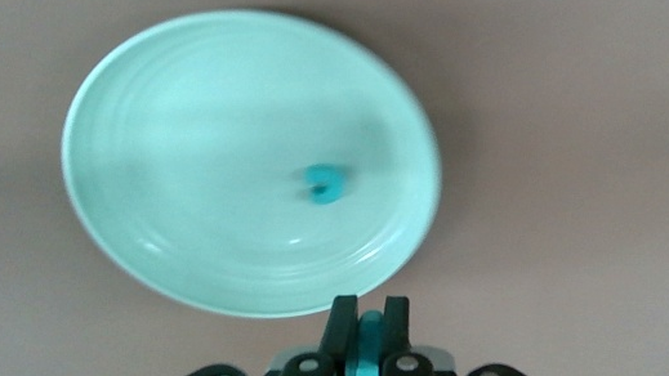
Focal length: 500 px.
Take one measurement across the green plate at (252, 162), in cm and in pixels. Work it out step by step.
Physical size: about 19.7 cm
Edge pixels: (62, 163), (438, 163)
Size in pixels = 438 - 62 = 376 px
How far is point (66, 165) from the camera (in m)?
0.258
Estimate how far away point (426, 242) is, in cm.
33.5
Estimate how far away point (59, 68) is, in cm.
26.1
